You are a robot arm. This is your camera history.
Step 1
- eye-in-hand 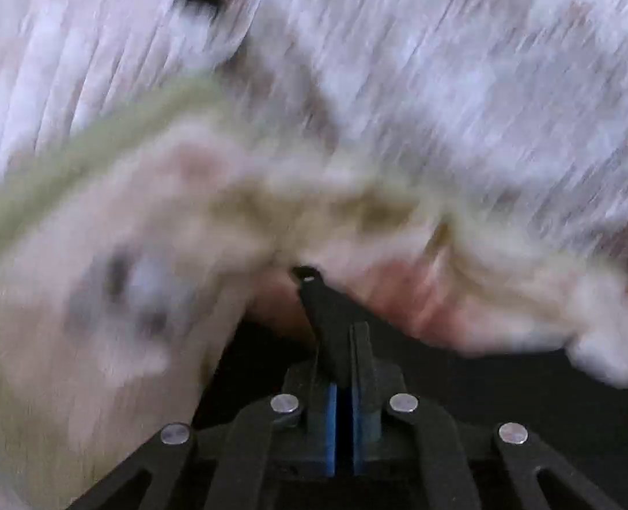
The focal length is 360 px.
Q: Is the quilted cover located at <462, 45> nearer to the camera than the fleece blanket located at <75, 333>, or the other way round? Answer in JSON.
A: {"answer": "fleece blanket"}
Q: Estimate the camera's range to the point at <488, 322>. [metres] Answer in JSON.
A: {"answer_m": 0.298}
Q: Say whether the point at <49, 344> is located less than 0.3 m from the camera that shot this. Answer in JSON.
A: {"answer": true}
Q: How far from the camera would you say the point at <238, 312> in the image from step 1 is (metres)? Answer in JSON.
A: {"answer_m": 0.226}
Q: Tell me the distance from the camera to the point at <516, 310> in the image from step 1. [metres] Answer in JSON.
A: {"answer_m": 0.323}
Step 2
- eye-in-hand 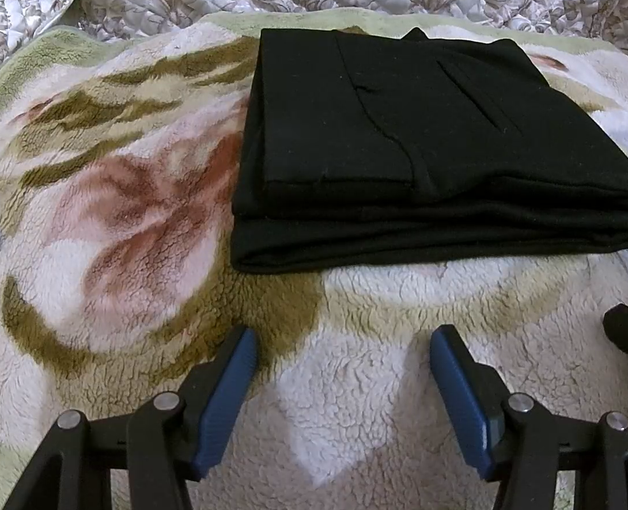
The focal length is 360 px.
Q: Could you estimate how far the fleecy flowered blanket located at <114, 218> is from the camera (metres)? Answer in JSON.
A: {"answer_m": 0.178}
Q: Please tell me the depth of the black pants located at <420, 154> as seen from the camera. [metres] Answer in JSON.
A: {"answer_m": 0.120}
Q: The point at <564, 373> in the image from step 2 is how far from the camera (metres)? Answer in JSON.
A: {"answer_m": 0.099}
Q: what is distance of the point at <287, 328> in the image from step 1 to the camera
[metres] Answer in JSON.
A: {"answer_m": 0.229}
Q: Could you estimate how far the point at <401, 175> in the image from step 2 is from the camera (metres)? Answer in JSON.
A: {"answer_m": 0.112}
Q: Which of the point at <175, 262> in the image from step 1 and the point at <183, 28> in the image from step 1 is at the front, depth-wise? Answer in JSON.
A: {"answer": "point at <175, 262> in the image from step 1"}
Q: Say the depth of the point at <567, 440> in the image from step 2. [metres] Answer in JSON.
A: {"answer_m": 0.059}
